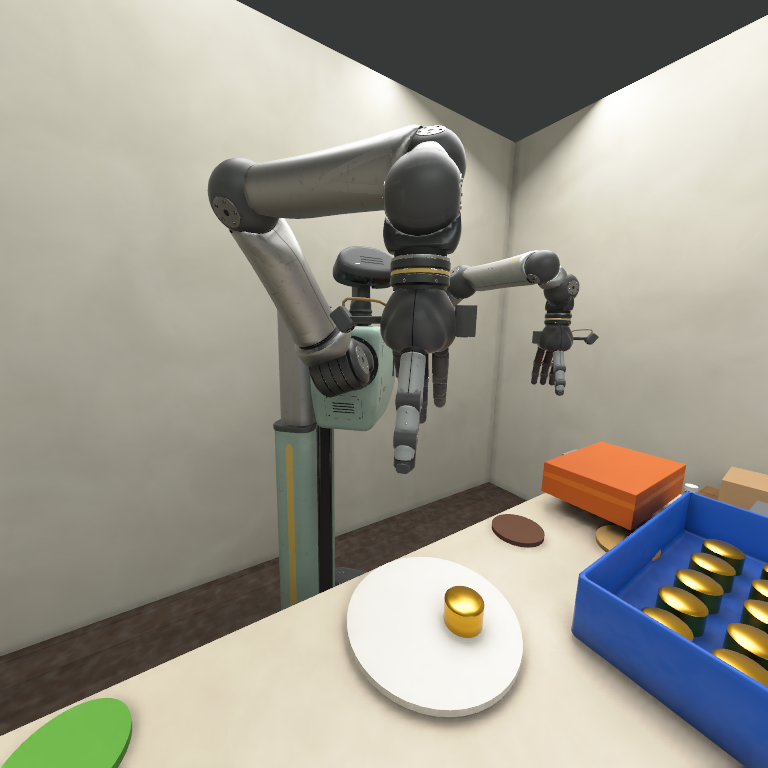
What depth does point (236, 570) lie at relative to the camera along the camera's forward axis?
5.395 ft

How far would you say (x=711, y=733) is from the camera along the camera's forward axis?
367 mm

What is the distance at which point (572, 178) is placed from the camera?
1.965 metres

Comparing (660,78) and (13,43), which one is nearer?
(13,43)

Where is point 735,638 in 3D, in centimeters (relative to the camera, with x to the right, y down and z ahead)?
(47.3, 34.2, 44.8)

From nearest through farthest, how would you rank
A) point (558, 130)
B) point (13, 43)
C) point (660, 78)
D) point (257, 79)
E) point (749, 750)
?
point (749, 750) → point (13, 43) → point (257, 79) → point (660, 78) → point (558, 130)

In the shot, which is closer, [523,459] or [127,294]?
[127,294]

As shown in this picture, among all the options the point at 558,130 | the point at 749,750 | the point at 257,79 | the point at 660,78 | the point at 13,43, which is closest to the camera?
the point at 749,750

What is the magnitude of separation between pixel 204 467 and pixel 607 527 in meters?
1.504

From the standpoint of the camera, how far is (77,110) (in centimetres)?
110.9

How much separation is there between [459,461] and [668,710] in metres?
2.051

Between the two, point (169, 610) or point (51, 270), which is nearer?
point (51, 270)

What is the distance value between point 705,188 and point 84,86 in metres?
2.478

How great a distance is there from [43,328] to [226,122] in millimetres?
1034

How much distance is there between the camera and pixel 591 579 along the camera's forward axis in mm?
494

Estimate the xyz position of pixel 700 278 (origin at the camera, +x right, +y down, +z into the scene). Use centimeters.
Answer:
(146.0, -48.7, 153.6)

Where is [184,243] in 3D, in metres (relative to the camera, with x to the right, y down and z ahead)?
(-0.794, -0.559, 1.325)

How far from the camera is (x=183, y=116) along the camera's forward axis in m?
1.263

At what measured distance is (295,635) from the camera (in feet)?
1.603

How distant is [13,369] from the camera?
3.671 ft

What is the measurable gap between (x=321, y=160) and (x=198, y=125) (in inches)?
52.64

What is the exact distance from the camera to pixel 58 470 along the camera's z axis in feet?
4.006

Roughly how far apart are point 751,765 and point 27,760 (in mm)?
739
